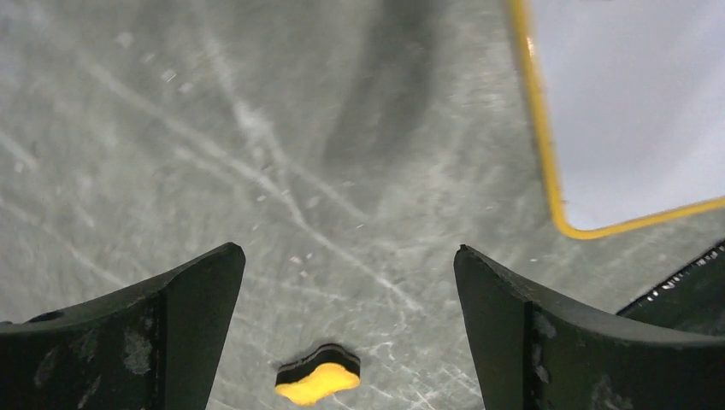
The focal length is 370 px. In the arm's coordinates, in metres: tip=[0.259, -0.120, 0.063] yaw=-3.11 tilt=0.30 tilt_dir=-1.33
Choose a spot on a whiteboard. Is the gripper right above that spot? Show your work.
Whiteboard: pixel (622, 59)
Where the gripper would land: (357, 179)
Error right in the picture ≈ 0.111 m
Error up in the picture ≈ 0.065 m
Picture right, in the arm's axes = (cos(yaw), sin(yaw)) = (cos(-3.11), sin(-3.11)) = (-1.000, -0.032)
Picture up, in the arm's axes = (-sin(yaw), cos(yaw)) = (0.032, -1.000)
Move = error right * picture right + error up * picture up = 0.111 * (-1.000, -0.032) + 0.065 * (0.032, -1.000) = (-0.109, -0.069) m
New position = tip + move = (0.259, -0.120) + (-0.109, -0.069) = (0.150, -0.189) m
Length of the move = sqrt((-0.109)^2 + (-0.069)^2) = 0.129 m
Lined up (within 0.02 m)? 0.129 >= 0.02, so no
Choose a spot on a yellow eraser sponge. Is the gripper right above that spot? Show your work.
Yellow eraser sponge: pixel (323, 373)
Where the gripper would land: (357, 179)
Error right in the picture ≈ -0.025 m
Error up in the picture ≈ -0.165 m
Picture right, in the arm's axes = (cos(yaw), sin(yaw)) = (cos(-3.11), sin(-3.11)) = (-1.000, -0.032)
Picture up, in the arm's axes = (-sin(yaw), cos(yaw)) = (0.032, -1.000)
Move = error right * picture right + error up * picture up = -0.025 * (-1.000, -0.032) + (-0.165) * (0.032, -1.000) = (0.020, 0.166) m
New position = tip + move = (0.259, -0.120) + (0.020, 0.166) = (0.279, 0.046) m
Length of the move = sqrt(0.020^2 + 0.166^2) = 0.167 m
Lined up (within 0.02 m)? 0.167 >= 0.02, so no
